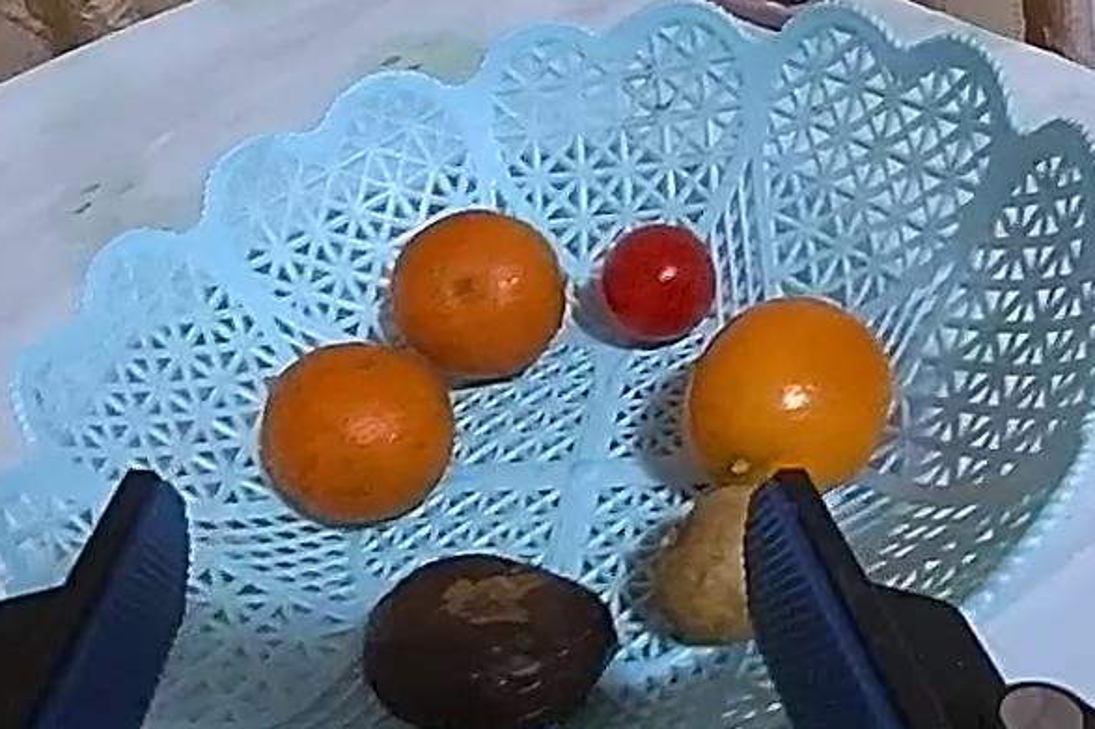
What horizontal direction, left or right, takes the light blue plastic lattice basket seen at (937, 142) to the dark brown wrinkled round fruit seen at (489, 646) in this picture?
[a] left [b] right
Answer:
a
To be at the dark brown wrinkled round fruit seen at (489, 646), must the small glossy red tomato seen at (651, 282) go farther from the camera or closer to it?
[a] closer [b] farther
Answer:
a
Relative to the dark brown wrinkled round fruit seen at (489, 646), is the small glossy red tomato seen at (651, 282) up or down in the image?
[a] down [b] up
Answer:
b
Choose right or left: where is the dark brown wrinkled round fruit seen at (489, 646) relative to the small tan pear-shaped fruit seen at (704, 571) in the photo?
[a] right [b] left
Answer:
b
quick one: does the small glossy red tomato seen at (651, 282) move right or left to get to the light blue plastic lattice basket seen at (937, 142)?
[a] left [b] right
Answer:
b
